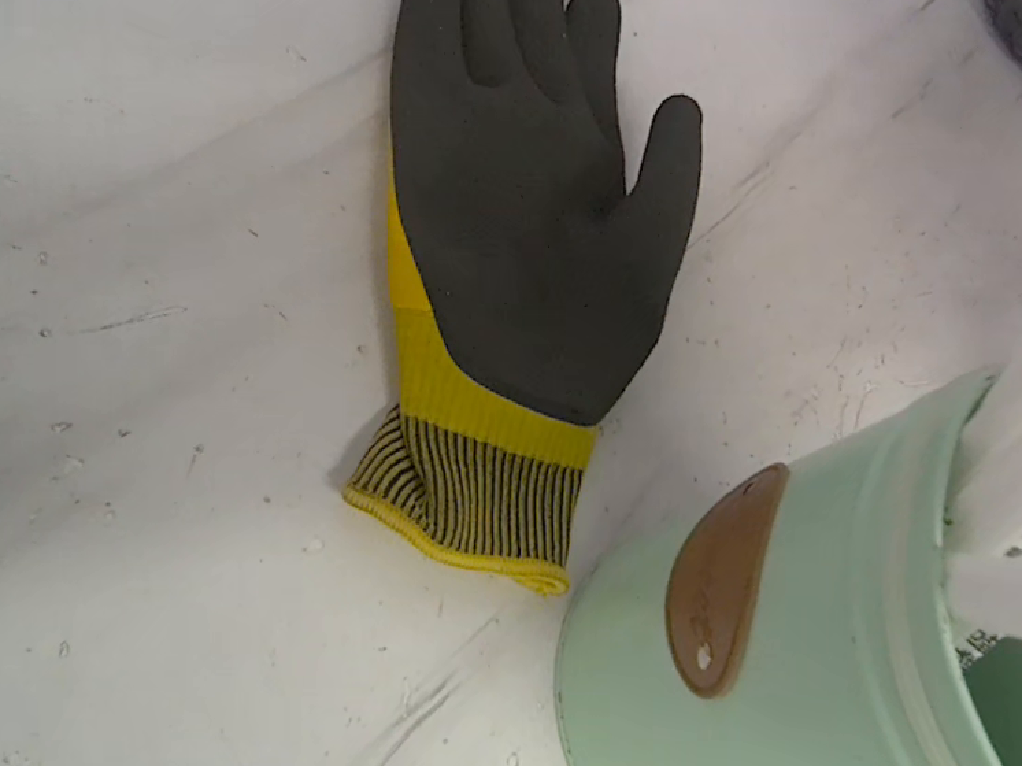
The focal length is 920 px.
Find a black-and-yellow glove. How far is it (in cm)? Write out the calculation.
Pixel: (533, 262)
Edge pixels: (388, 240), (675, 271)
Span in pixels = sqrt((675 - 388)^2 + (271 - 240)^2) = 289 px
Physical span ≈ 10.0 cm
Depth = focal length * physical span / span in pixels = 920 * 10.0 / 289 = 31.8 cm
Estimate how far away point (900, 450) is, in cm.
18.0
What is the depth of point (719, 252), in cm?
37.8
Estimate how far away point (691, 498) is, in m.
0.332
